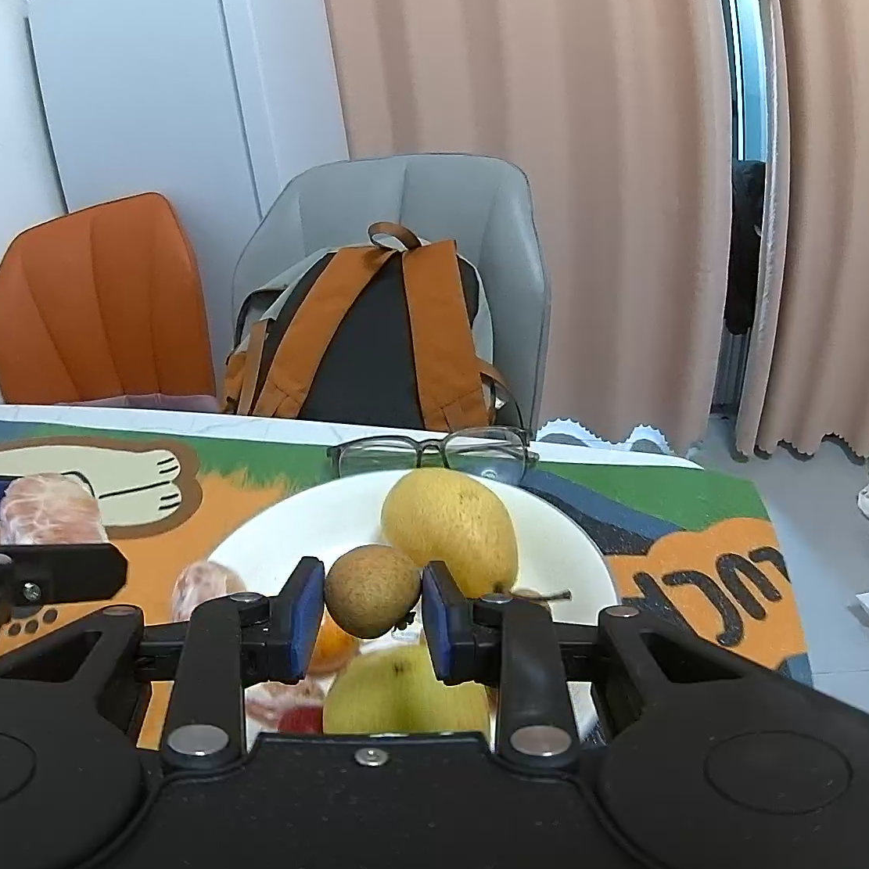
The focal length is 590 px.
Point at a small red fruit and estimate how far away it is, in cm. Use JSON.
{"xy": [300, 719], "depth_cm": 21.7}
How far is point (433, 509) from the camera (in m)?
0.27
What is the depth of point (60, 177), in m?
1.07
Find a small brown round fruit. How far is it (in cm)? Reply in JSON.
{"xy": [372, 601], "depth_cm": 13.0}
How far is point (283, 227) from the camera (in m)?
0.82
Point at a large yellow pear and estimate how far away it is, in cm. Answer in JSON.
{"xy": [449, 530], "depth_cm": 26.4}
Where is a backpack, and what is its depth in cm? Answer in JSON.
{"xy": [371, 339], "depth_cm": 67.9}
